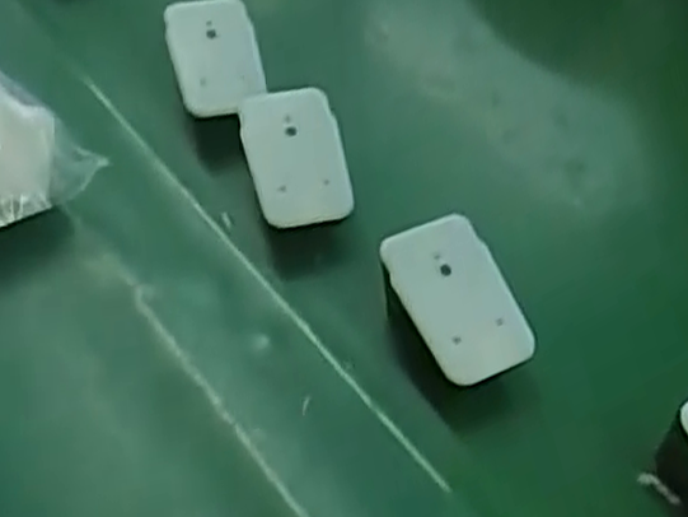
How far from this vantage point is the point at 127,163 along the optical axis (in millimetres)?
432

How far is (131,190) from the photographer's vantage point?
1.441 feet

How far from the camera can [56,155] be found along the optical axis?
41.6 centimetres

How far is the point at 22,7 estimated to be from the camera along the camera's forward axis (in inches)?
22.07

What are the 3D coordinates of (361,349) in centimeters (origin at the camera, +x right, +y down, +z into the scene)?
(0.8, 4.0, 43.1)

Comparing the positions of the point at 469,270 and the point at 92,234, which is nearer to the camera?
the point at 469,270

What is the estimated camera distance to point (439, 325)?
38.0 cm

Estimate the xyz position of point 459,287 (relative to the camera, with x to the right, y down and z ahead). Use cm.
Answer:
(4.6, 1.1, 38.9)

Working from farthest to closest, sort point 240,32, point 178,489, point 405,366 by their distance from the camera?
point 240,32
point 405,366
point 178,489

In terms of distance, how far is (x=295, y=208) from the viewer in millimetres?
430

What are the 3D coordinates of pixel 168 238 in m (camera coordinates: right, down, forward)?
(-0.080, -0.009, 0.447)

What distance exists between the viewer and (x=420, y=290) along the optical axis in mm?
386

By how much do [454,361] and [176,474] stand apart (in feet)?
0.375

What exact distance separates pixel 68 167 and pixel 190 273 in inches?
2.72

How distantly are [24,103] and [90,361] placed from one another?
4.50 inches

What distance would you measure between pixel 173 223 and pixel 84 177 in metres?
0.046

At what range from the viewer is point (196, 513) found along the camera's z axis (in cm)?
36.6

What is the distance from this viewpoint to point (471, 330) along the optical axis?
38.2cm

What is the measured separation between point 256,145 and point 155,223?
6.0 cm

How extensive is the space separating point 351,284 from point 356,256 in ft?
0.041

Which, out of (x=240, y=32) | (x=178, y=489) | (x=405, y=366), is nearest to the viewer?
(x=178, y=489)

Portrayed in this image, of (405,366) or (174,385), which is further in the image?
(405,366)

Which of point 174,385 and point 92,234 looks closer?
point 174,385
